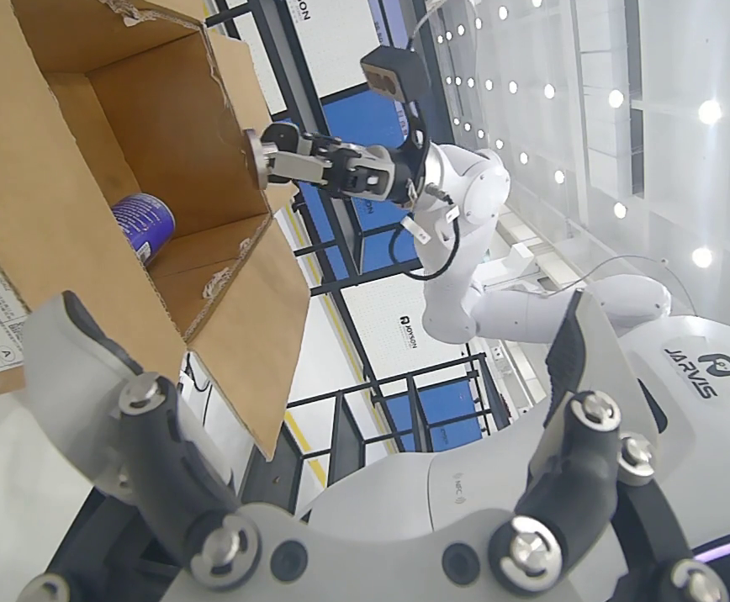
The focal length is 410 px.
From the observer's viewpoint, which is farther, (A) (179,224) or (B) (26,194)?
(A) (179,224)

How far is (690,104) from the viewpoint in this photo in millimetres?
4134

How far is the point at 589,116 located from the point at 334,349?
15.801ft

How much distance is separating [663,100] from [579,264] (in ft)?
8.020

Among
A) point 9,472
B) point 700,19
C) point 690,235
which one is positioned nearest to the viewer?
point 9,472

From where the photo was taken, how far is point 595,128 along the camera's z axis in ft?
17.167

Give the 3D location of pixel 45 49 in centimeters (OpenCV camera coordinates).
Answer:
(-27.5, -21.5, 32.3)

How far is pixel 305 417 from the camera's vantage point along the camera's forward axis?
2.452m

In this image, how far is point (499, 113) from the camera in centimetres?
668.2

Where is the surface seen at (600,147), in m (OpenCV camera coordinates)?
(3.259, -2.120, 5.290)

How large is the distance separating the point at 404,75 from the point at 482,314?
393 millimetres

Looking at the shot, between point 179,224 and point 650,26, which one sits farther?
point 650,26

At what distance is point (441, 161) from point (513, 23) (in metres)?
6.916

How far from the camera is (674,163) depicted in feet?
14.872

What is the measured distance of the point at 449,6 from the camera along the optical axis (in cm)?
606.6

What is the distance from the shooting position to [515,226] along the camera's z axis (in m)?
6.683

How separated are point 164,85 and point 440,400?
2.867m

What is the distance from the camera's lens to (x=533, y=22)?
5321mm

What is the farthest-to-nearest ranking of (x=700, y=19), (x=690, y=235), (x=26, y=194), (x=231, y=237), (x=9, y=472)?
1. (x=690, y=235)
2. (x=700, y=19)
3. (x=231, y=237)
4. (x=9, y=472)
5. (x=26, y=194)

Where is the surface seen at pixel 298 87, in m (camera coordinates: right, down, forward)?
(-0.176, -0.558, 1.023)

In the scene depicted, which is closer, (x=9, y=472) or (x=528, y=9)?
(x=9, y=472)

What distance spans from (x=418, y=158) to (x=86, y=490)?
0.440 meters

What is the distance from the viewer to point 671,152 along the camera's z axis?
14.771ft
